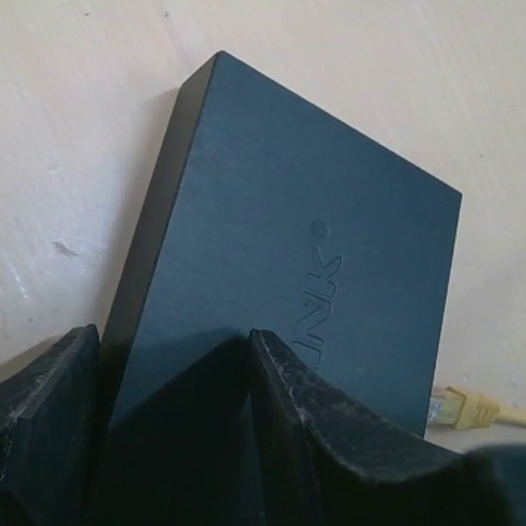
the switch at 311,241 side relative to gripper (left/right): Right
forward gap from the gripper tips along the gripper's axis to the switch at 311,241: 2.5 centimetres
